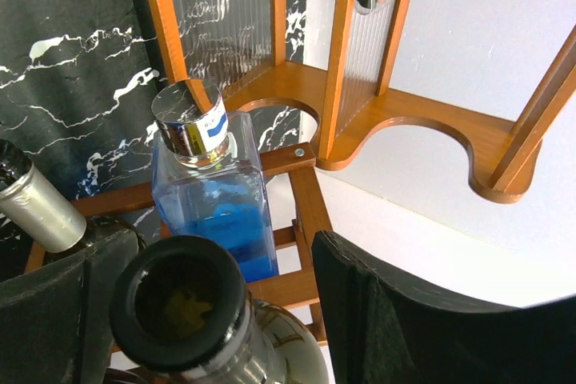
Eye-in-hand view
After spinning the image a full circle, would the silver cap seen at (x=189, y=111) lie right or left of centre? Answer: left
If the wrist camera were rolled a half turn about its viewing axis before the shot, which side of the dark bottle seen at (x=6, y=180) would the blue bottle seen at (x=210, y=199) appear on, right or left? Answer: left
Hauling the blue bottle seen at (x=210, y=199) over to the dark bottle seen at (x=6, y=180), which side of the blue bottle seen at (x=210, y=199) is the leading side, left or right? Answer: left
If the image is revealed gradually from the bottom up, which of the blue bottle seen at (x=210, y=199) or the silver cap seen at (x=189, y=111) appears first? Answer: the blue bottle
